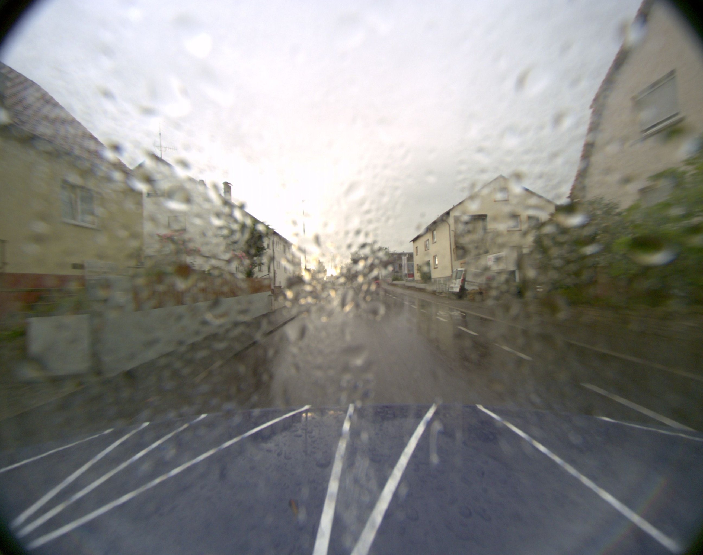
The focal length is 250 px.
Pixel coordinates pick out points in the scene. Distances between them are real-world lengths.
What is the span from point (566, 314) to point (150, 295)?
420 inches

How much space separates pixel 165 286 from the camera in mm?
5467

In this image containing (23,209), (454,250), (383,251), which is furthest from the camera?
(383,251)

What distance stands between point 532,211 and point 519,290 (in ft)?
45.1

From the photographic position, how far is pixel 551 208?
73.4 feet

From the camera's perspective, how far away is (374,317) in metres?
9.99

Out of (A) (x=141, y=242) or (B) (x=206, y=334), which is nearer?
(B) (x=206, y=334)

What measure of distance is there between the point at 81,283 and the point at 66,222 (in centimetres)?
196

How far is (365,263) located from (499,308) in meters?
50.8

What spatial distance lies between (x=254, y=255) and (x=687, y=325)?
12350 mm

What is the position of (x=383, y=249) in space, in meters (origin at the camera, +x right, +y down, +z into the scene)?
(7.79, -7.73, 62.80)

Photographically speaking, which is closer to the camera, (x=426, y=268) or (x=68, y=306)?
(x=68, y=306)

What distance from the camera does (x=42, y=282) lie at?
6881 mm

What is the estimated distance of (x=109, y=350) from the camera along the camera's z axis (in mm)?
4018

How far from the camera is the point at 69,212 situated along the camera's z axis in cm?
792

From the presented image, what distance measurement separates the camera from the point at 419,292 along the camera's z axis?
2179 centimetres

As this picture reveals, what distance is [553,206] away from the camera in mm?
22366

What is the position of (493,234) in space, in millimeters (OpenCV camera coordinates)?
(12385, -4024, 21695)

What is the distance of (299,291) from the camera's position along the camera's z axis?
1822cm

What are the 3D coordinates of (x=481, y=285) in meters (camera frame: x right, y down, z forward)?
(6.93, 0.29, 13.35)

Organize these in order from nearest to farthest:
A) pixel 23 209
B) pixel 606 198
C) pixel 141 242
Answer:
pixel 23 209 → pixel 606 198 → pixel 141 242

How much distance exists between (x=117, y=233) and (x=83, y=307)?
19.7ft
